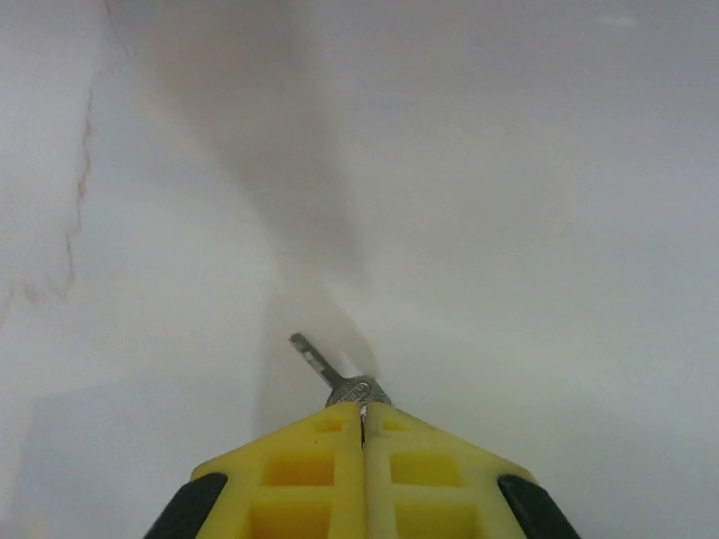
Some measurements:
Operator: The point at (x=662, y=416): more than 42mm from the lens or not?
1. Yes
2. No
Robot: 1
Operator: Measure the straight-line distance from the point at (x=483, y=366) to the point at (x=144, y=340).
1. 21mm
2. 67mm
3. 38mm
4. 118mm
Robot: 4
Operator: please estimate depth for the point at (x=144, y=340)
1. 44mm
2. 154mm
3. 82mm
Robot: 2
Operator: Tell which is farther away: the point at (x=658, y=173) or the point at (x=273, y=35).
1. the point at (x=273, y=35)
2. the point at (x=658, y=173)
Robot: 1
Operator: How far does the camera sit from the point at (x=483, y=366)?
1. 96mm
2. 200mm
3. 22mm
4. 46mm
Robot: 1
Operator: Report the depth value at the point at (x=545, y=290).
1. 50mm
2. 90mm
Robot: 2
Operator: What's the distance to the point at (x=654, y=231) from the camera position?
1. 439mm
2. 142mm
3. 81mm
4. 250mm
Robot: 3
